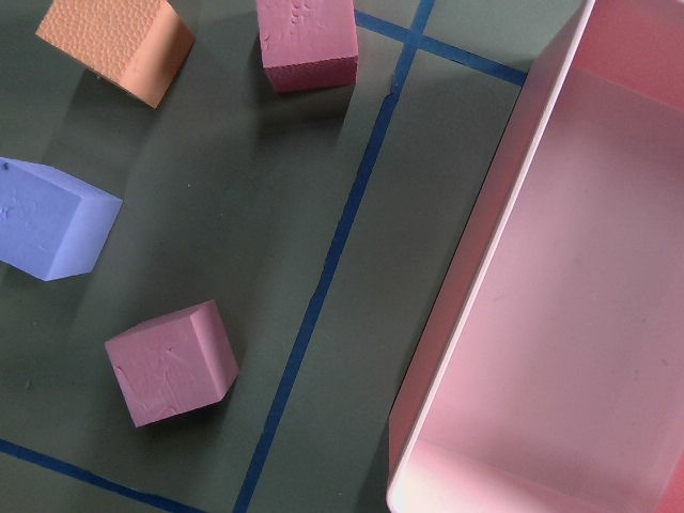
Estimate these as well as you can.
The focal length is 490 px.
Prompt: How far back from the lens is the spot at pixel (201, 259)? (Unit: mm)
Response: ~371 millimeters

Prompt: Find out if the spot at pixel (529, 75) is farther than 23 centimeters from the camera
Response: yes

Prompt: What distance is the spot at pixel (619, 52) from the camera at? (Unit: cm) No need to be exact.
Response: ~33 centimeters

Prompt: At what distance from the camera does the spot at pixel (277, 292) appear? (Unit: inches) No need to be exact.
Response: ~15 inches

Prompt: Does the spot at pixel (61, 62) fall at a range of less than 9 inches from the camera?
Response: no

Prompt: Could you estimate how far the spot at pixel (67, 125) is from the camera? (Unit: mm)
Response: ~365 millimeters

